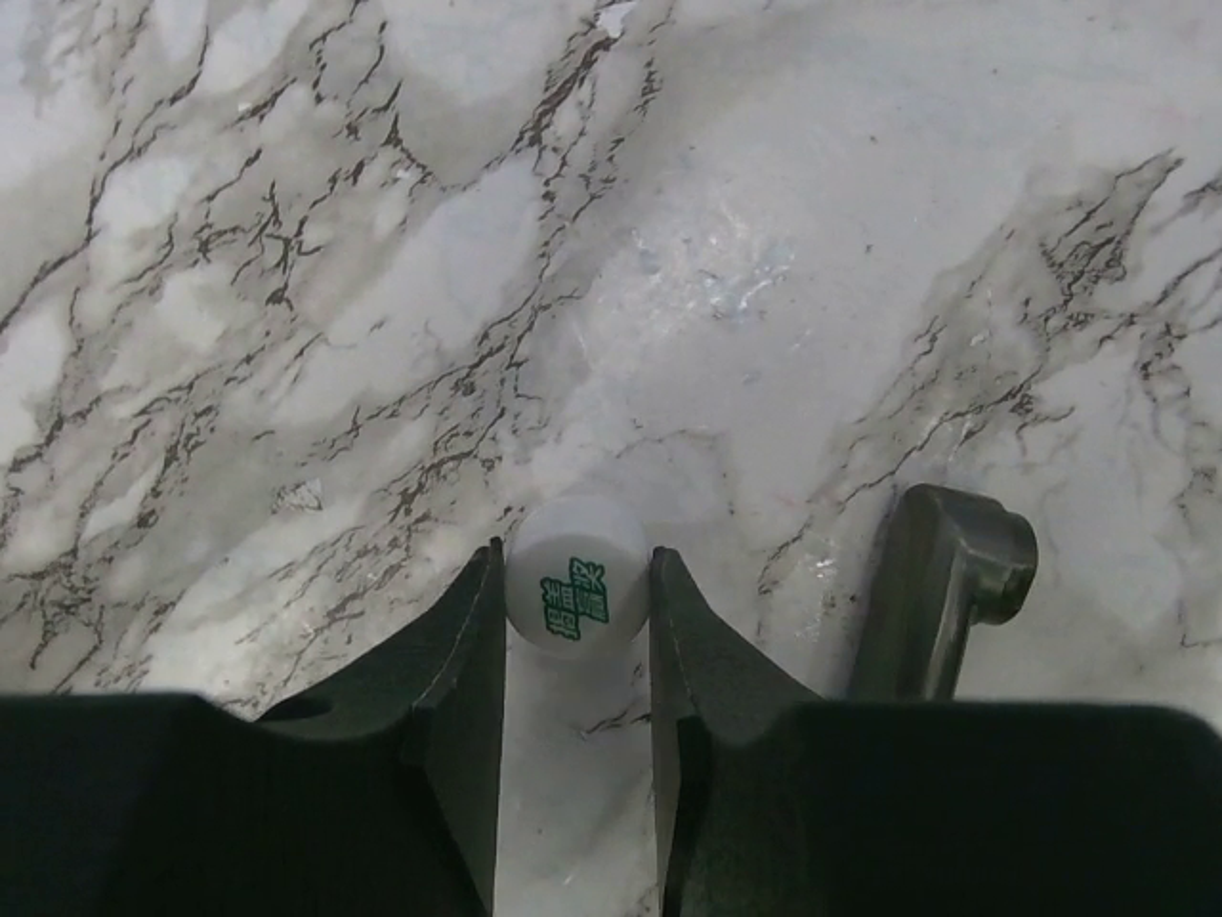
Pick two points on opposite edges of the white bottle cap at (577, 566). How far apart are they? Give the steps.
Actual size ~ 3.2 cm
Opposite edges: (577, 495), (577, 658)
Apparent size = 658 - 495 = 163 px
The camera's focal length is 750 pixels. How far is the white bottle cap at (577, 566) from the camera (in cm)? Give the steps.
Depth = focal length * actual size / apparent size = 750 * 3.2 / 163 = 14.7 cm
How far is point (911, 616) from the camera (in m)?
0.146
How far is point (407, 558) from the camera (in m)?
0.160
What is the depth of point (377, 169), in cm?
15.9
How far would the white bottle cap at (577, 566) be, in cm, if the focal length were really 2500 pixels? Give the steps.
Depth = focal length * actual size / apparent size = 2500 * 3.2 / 163 = 49.1 cm
